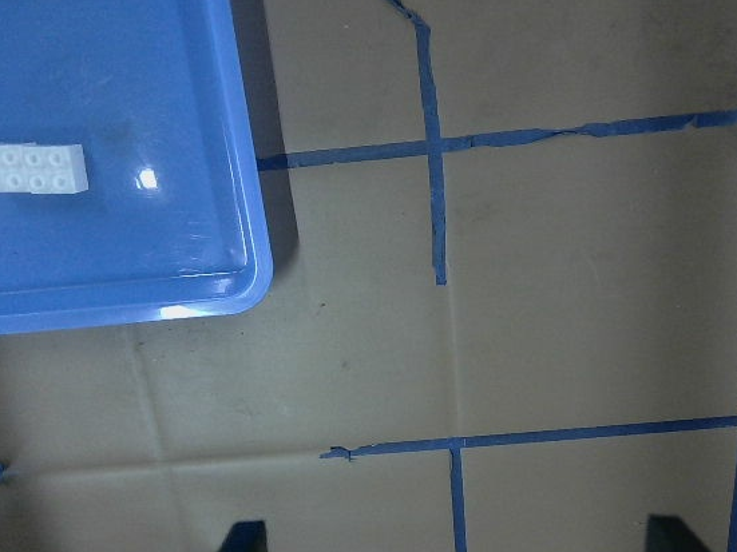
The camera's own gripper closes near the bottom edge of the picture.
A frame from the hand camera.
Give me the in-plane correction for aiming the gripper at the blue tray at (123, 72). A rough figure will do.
left: 0.21 m, up: 0.19 m
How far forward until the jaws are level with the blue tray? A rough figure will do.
about 0.28 m
